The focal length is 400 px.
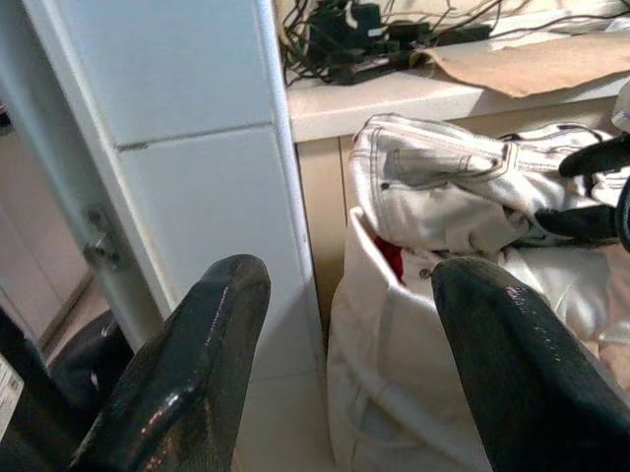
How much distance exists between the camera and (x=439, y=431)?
0.28 meters

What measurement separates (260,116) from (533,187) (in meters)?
0.23

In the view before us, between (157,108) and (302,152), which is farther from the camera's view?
(302,152)

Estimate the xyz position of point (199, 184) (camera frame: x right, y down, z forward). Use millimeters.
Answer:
(-93, -41, 313)

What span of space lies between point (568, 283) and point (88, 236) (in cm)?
35.1

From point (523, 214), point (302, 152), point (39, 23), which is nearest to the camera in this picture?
point (39, 23)

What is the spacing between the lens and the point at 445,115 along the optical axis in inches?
20.98

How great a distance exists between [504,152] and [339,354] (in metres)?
0.23

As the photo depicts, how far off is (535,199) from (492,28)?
67.3 centimetres

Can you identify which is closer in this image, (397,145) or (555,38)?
(397,145)

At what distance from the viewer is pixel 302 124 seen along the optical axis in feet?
1.68

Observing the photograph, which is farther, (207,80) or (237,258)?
(207,80)

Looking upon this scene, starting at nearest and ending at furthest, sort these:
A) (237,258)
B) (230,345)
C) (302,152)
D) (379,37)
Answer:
1. (230,345)
2. (237,258)
3. (302,152)
4. (379,37)

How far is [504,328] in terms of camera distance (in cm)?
6.8

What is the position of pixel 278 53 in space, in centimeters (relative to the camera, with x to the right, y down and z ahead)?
(-2.8, -12.8, 28.0)

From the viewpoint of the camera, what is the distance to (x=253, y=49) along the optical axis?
0.27 metres

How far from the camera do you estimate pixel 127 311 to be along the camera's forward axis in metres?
0.35

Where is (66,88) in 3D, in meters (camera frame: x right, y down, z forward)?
(-0.161, -0.094, 0.255)

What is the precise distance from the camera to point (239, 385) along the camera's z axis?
0.08 meters

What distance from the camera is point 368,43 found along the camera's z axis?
2.551ft

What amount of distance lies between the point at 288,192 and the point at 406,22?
0.66 metres

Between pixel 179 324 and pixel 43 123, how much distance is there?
0.875 ft

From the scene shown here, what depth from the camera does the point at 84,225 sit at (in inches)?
11.92
